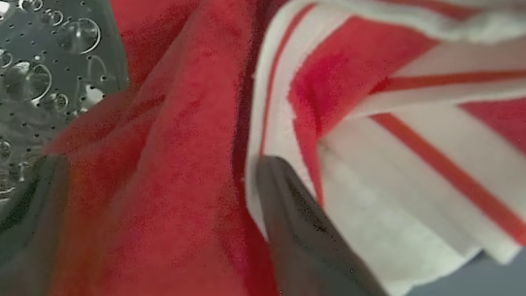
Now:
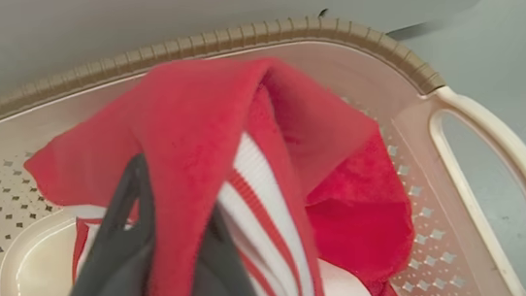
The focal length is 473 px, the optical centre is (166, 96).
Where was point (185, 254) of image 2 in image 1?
moved
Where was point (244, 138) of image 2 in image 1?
moved
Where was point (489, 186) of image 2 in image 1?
out of view
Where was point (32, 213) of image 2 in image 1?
out of view
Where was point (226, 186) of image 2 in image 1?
moved
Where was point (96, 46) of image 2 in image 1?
out of view
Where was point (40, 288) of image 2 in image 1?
out of view
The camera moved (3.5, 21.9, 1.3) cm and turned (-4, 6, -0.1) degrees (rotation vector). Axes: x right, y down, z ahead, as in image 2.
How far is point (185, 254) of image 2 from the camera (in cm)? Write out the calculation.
Match in image 1: it moved, so can't triangulate
Depth ≈ 7.2 cm
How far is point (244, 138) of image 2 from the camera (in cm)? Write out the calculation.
Match in image 1: it moved, so can't triangulate
Depth ≈ 8.9 cm
